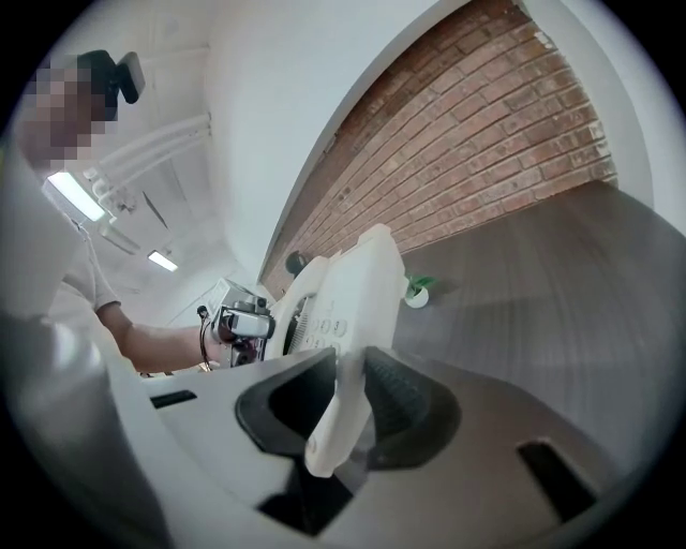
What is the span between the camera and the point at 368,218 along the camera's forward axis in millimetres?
850

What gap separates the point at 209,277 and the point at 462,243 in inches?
196.37

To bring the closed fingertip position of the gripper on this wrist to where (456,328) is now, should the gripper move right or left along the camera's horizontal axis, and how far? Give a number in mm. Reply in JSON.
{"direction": "right", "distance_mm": 219}

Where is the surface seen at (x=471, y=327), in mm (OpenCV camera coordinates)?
(230, 106, 250)

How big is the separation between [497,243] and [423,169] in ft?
1.262

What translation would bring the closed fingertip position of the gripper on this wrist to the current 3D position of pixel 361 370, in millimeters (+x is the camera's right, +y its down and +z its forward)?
(18, 20, 1)

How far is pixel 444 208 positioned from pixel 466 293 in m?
0.414

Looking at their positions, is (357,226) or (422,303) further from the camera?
(357,226)

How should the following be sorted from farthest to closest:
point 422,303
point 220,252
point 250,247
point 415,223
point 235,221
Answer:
point 220,252
point 250,247
point 235,221
point 415,223
point 422,303

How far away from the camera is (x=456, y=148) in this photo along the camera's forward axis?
1.370 feet

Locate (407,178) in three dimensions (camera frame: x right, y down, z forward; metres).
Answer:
(0.251, -0.383, 0.598)

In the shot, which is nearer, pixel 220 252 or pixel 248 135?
pixel 248 135

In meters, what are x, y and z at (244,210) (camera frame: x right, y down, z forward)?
(-1.122, -0.659, 1.545)

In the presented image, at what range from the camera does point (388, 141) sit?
0.541 meters

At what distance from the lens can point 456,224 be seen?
58.1cm

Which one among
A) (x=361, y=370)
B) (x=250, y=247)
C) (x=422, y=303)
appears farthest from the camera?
(x=250, y=247)

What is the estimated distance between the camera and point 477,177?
0.430 meters

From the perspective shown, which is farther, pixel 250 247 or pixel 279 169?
pixel 250 247

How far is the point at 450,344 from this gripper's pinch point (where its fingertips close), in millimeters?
258

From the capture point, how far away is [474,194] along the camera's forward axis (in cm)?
47.1

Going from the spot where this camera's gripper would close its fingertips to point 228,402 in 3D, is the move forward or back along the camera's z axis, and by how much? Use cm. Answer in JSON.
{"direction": "back", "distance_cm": 7.0}

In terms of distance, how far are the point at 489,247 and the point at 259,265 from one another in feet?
9.186

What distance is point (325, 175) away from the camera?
2.750 feet

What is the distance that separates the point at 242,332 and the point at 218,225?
14.542ft

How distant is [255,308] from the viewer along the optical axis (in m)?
0.266

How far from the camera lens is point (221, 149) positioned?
111.6cm

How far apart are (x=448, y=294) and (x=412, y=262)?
323 millimetres
